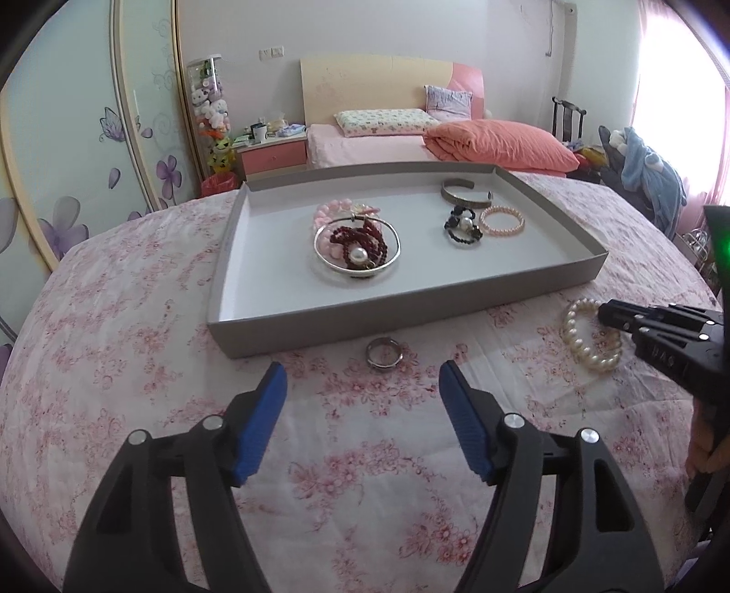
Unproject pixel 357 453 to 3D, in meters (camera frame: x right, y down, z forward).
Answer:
(-0.003, 0.076, 0.122)

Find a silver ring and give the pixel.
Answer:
(384, 352)

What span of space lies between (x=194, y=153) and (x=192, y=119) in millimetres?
282

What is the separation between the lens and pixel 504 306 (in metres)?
0.187

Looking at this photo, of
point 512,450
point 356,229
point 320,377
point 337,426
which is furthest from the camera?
point 356,229

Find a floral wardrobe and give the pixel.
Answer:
[87,137]

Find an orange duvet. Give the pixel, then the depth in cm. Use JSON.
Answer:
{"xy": [500, 146], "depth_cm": 96.7}

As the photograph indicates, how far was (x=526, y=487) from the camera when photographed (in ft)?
0.153

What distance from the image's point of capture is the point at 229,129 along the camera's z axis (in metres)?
1.594

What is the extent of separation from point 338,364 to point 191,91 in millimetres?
2141

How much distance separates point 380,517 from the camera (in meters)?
0.099

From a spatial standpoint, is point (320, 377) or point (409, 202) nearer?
point (320, 377)

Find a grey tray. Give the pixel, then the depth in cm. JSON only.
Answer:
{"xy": [347, 322], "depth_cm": 15.5}

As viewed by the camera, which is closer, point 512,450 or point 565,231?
point 512,450

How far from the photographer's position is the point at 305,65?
1.422m

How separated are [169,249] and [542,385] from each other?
35.6cm

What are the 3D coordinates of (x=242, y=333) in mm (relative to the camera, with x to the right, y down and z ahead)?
(-66, 20, 142)

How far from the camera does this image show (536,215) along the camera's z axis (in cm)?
27.3

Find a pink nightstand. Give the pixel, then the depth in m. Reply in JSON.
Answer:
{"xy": [274, 155], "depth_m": 1.606}

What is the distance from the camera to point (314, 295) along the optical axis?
195 mm

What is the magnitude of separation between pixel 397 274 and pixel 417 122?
68.52 inches

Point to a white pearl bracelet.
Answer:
(591, 335)

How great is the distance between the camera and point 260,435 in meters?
0.079
